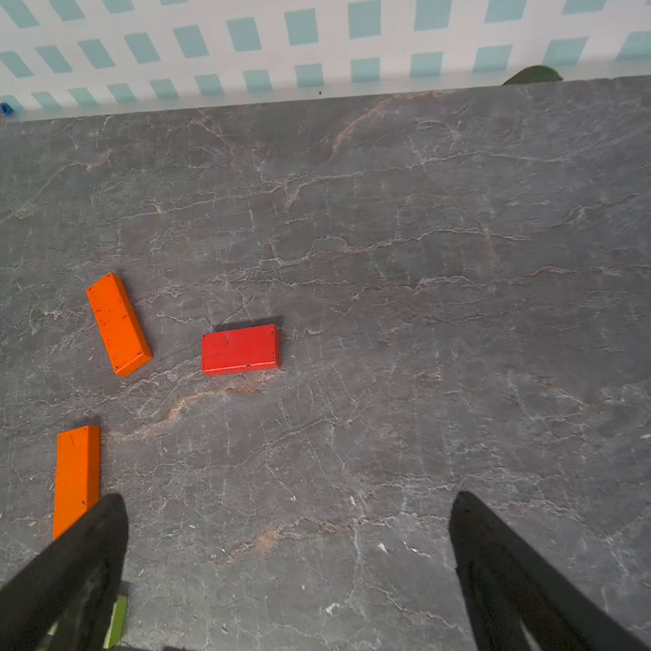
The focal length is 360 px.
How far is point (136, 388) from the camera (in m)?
0.315
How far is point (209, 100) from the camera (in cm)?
45.6
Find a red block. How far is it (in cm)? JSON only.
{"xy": [238, 351], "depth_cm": 28.7}
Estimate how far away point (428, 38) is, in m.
0.353
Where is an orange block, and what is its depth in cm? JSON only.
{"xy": [111, 306], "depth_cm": 33.0}
